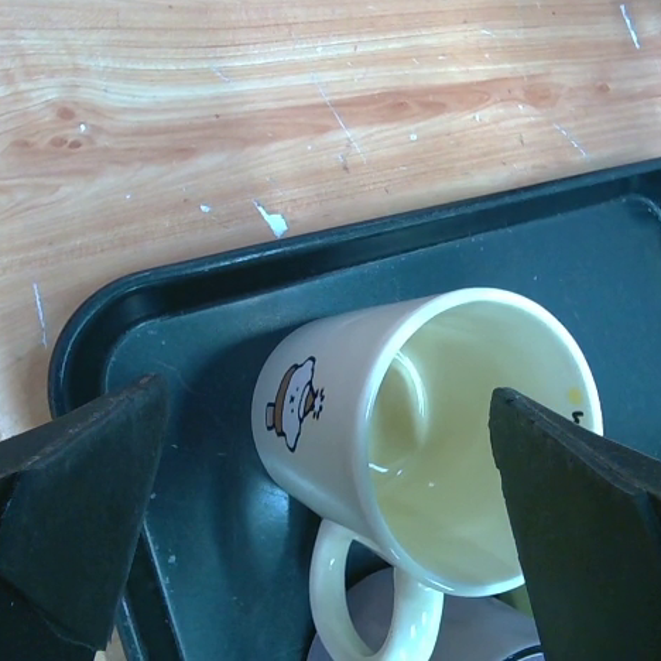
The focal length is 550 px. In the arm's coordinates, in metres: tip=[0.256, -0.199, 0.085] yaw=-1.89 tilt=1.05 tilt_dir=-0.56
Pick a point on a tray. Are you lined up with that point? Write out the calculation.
Tray: pixel (623, 252)
Spot straight below the gripper: (326, 395)
Offset right in the picture ≈ 0.203 m
Offset up in the picture ≈ 0.083 m
Picture right, in the arm's axes = (cos(yaw), sin(yaw)) = (cos(-1.89), sin(-1.89)) = (-0.314, -0.949)
Picture up, in the arm's axes = (-sin(yaw), cos(yaw)) = (0.949, -0.314)
Move = offset right * picture right + offset up * picture up = 0.203 * (-0.314, -0.949) + 0.083 * (0.949, -0.314) = (0.015, -0.219) m
New position = tip + move = (0.256, -0.199) + (0.015, -0.219) = (0.271, -0.418) m
Distance to move = sqrt(0.015^2 + (-0.219)^2) = 0.220 m
Lined up (within 0.02 m)? 0.220 >= 0.02, so no
